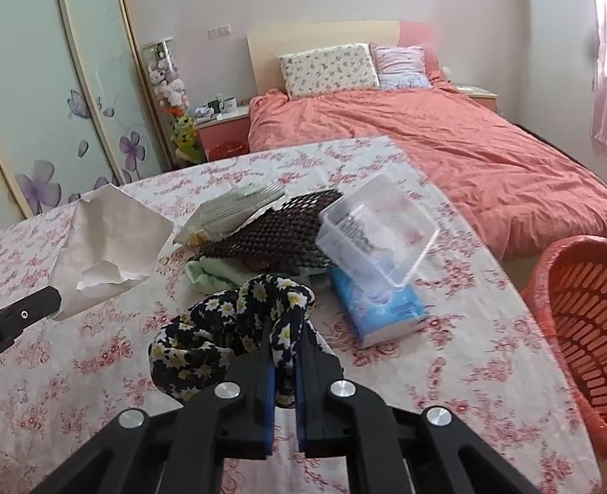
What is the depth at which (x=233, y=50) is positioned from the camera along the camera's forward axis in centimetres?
199.8

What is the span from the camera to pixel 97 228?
193 mm

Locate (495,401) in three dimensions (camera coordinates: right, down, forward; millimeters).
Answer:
(129, 100, 157)

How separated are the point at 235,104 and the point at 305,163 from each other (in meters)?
2.101

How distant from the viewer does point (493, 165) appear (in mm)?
953

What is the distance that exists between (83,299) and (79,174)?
1549 mm

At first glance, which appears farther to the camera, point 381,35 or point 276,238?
point 381,35

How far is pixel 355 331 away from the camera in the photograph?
22.2 centimetres

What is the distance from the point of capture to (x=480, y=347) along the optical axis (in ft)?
0.628

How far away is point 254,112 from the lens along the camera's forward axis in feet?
6.252

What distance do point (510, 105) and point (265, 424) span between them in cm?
342.3

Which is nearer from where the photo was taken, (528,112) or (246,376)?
(246,376)

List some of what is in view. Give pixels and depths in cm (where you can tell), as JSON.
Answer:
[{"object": "clear plastic tray", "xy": [380, 234]}, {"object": "dark floral scrunchie", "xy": [231, 330], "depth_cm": 12.4}, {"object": "desk", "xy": [463, 355], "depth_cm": 19.0}, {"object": "blue tissue pack", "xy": [380, 310], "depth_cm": 20.9}]

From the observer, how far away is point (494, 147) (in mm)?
1082

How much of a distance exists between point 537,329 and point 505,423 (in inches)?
3.45

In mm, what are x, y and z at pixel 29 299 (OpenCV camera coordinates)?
(-181, 34, 144)

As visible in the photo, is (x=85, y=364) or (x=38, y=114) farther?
(x=38, y=114)

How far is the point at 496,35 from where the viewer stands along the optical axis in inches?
76.14
